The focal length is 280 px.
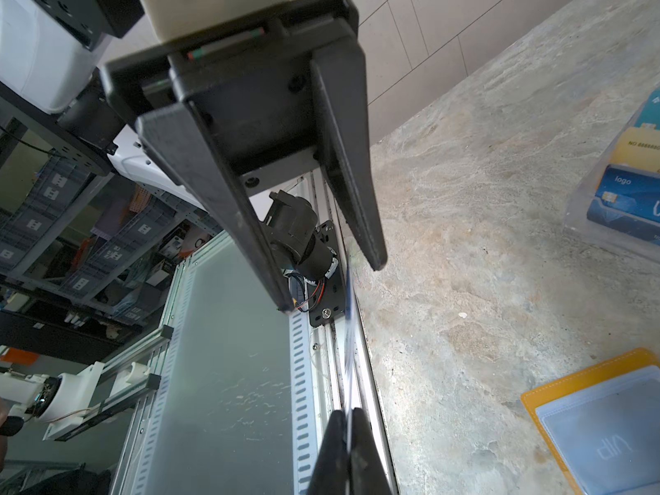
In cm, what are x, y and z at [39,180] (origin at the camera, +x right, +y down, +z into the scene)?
(-174.3, -38.1, 178.7)

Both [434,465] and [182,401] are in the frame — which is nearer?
[434,465]

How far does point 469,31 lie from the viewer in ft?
1.854

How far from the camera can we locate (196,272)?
0.799 m

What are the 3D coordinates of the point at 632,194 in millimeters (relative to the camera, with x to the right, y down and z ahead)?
(282, -46, 250)

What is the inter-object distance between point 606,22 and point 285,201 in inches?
21.19

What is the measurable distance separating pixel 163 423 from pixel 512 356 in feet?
2.048

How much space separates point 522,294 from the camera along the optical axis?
0.296 meters

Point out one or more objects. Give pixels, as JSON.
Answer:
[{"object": "clear stand", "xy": [647, 252]}]

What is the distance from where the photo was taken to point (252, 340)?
51.0 centimetres

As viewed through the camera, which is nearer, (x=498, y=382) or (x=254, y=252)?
(x=254, y=252)

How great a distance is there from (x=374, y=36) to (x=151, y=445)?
853 mm

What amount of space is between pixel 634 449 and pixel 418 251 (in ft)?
0.892

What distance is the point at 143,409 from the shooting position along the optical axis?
2.011 ft

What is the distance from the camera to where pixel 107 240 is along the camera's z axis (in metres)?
2.218

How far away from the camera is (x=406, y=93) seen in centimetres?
62.7

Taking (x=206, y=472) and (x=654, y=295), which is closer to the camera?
(x=654, y=295)

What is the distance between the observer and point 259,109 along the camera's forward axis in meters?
0.116
